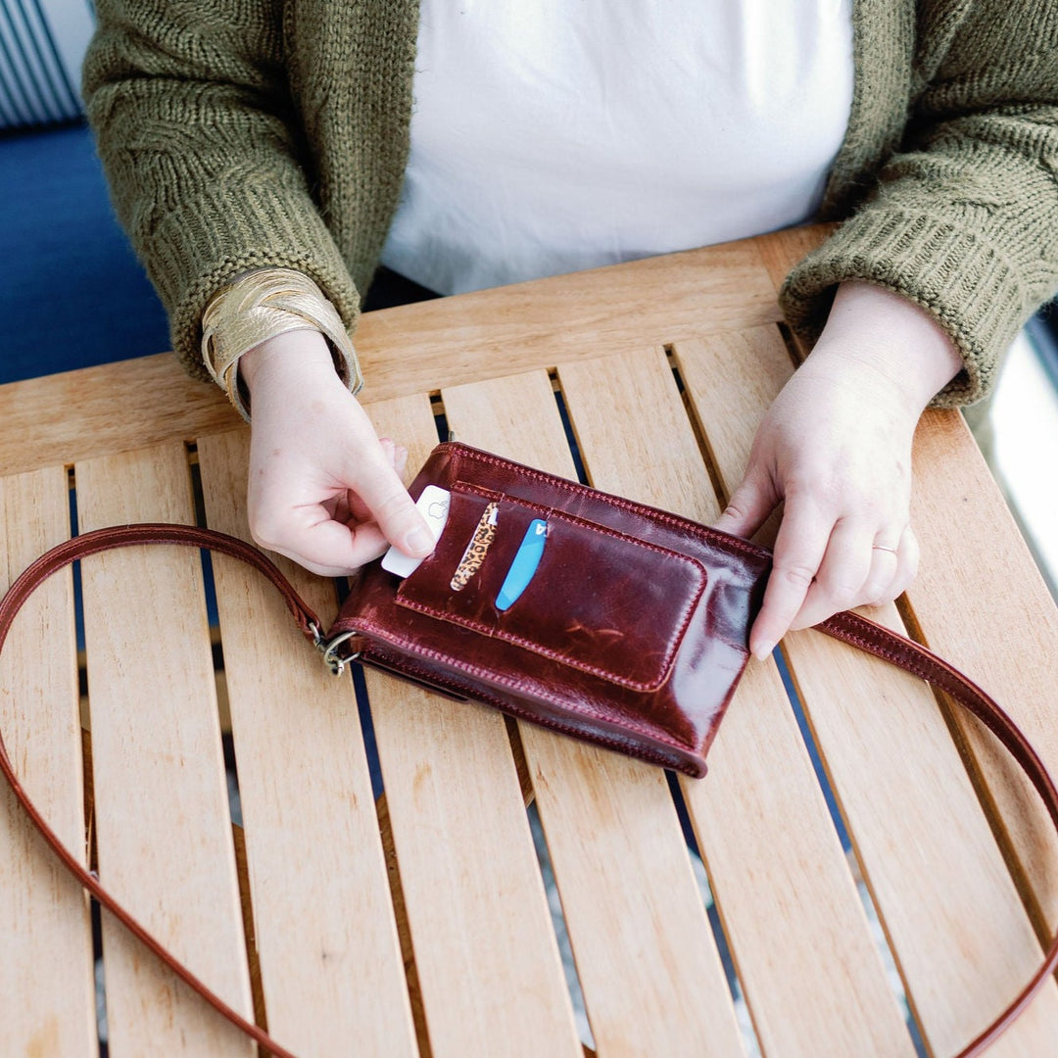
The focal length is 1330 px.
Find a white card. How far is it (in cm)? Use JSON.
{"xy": [435, 521], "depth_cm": 67.1}
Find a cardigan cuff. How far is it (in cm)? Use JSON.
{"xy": [920, 278], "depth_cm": 70.2}
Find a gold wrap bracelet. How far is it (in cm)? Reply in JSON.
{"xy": [265, 320], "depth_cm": 69.3}
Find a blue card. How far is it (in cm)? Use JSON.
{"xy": [523, 564], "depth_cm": 65.8}
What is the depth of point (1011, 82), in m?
0.737
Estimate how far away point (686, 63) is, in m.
0.729
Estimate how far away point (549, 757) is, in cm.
66.1
